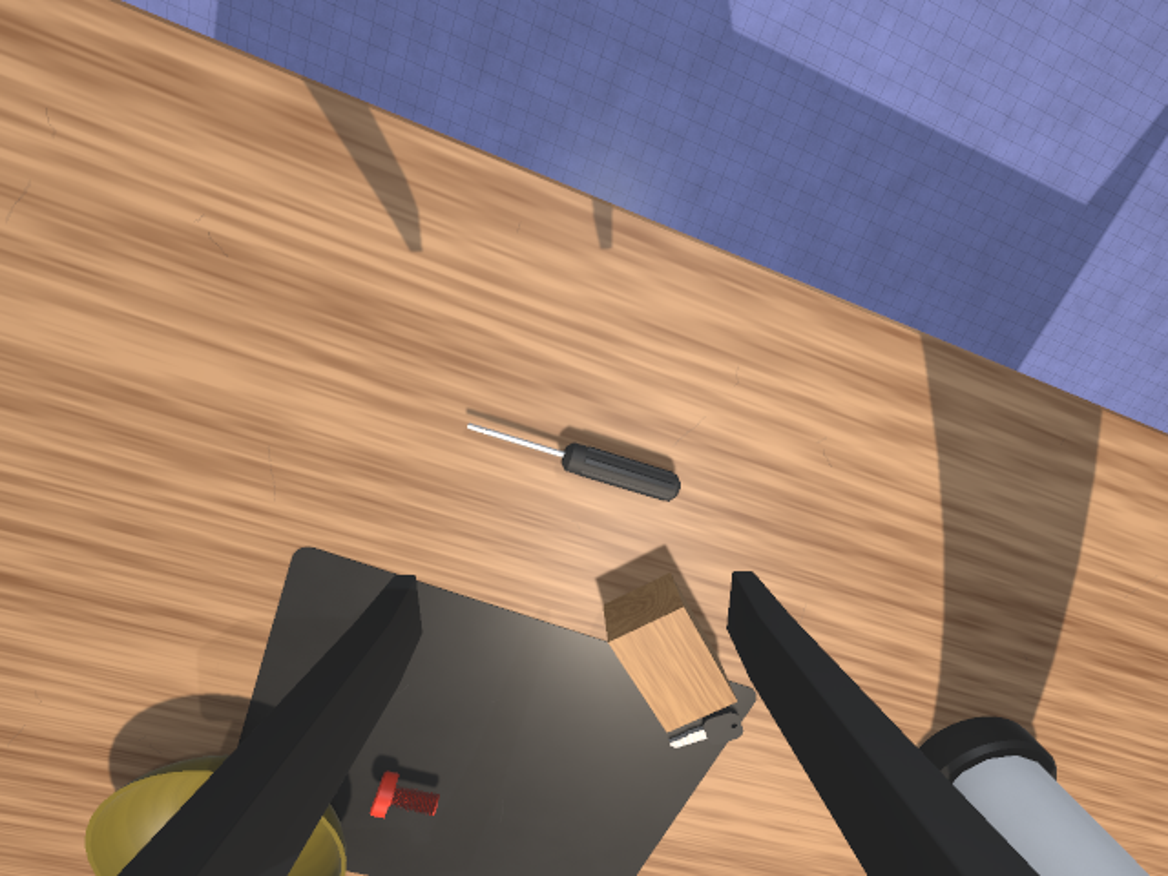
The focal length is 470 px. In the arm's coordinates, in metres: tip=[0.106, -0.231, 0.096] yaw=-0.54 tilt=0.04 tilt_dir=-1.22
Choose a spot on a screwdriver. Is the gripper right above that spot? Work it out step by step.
Screwdriver: at (604, 468)
Going straight down, the gripper lands at: (566, 431)
Offset right in the picture: about 0.019 m
Offset up in the picture: about -0.014 m
Picture right, in the arm's axes = (cos(yaw), sin(yaw)) = (cos(-0.54), sin(-0.54)) = (0.858, -0.514)
Picture up, in the arm's axes = (-sin(yaw), cos(yaw)) = (0.514, 0.858)
Move = offset right * picture right + offset up * picture up = 0.019 * (0.858, -0.514) + (-0.014) * (0.514, 0.858) = (0.009, -0.022) m
Target = tip + move = (0.106, -0.231) + (0.009, -0.022) = (0.115, -0.253) m
Length of the move = sqrt(0.009^2 + (-0.022)^2) = 0.024 m
Lined up (within 0.02 m)? 0.024 >= 0.02, so no
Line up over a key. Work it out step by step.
Key: at (712, 729)
Going straight down, the gripper lands at: (566, 431)
Offset right in the picture: about 0.093 m
Offset up in the picture: about -0.202 m
Picture right, in the arm's axes = (cos(yaw), sin(yaw)) = (cos(-0.54), sin(-0.54)) = (0.858, -0.514)
Picture up, in the arm's axes = (-sin(yaw), cos(yaw)) = (0.514, 0.858)
Move = offset right * picture right + offset up * picture up = 0.093 * (0.858, -0.514) + (-0.202) * (0.514, 0.858) = (-0.024, -0.221) m
Target = tip + move = (0.106, -0.231) + (-0.024, -0.221) = (0.082, -0.452) m
Length of the move = sqrt((-0.024)^2 + (-0.221)^2) = 0.222 m
Lined up before moving (within 0.02 m)? 0.222 >= 0.02, so no
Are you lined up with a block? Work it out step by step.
Block: at (667, 654)
Going straight down, the gripper lands at: (566, 431)
Offset right in the picture: about 0.053 m
Offset up in the picture: about -0.115 m
Picture right, in the arm's axes = (cos(yaw), sin(yaw)) = (cos(-0.54), sin(-0.54)) = (0.858, -0.514)
Picture up, in the arm's axes = (-sin(yaw), cos(yaw)) = (0.514, 0.858)
Move = offset right * picture right + offset up * picture up = 0.053 * (0.858, -0.514) + (-0.115) * (0.514, 0.858) = (-0.014, -0.126) m
Target = tip + move = (0.106, -0.231) + (-0.014, -0.126) = (0.092, -0.357) m
Length of the move = sqrt((-0.014)^2 + (-0.126)^2) = 0.127 m
Lined up (within 0.02 m)? 0.127 >= 0.02, so no
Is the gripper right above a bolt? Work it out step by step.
Bolt: at (402, 796)
Going straight down, the gripper lands at: (566, 431)
Offset right in the picture: about -0.105 m
Offset up in the picture: about -0.235 m
Picture right, in the arm's axes = (cos(yaw), sin(yaw)) = (cos(-0.54), sin(-0.54)) = (0.858, -0.514)
Picture up, in the arm's axes = (-sin(yaw), cos(yaw)) = (0.514, 0.858)
Move = offset right * picture right + offset up * picture up = -0.105 * (0.858, -0.514) + (-0.235) * (0.514, 0.858) = (-0.211, -0.148) m
Target = tip + move = (0.106, -0.231) + (-0.211, -0.148) = (-0.105, -0.379) m
Length of the move = sqrt((-0.211)^2 + (-0.148)^2) = 0.258 m
Lined up (within 0.02 m)? 0.258 >= 0.02, so no
